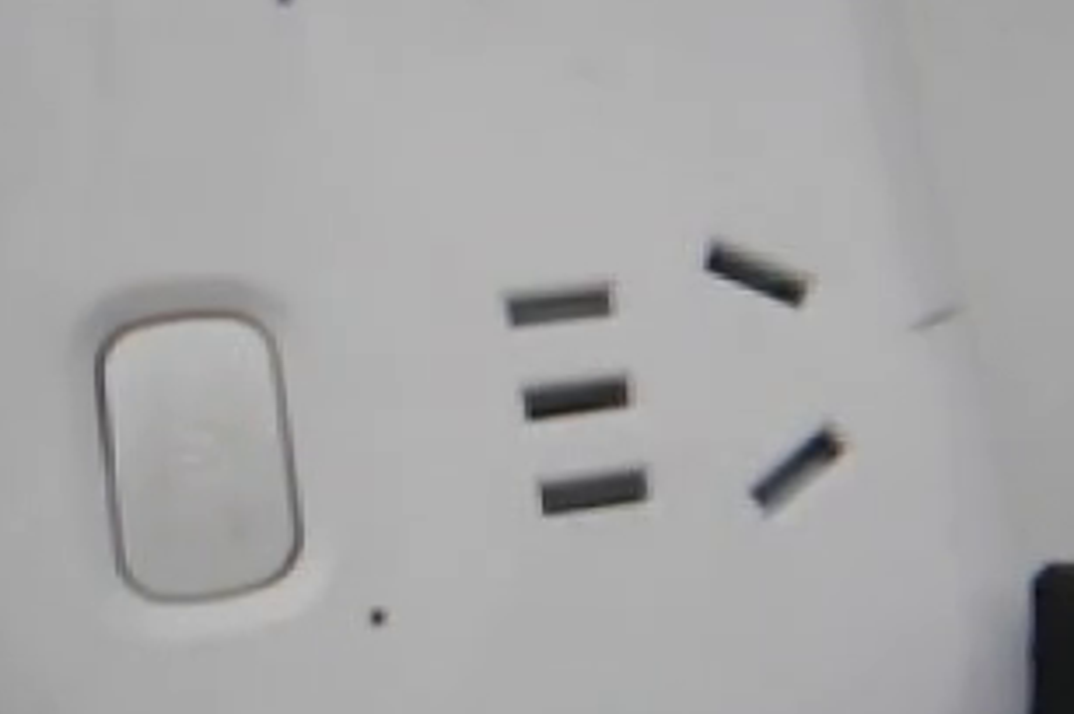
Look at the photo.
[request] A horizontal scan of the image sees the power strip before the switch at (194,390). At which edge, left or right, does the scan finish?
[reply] left
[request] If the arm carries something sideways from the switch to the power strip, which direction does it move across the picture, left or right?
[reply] right
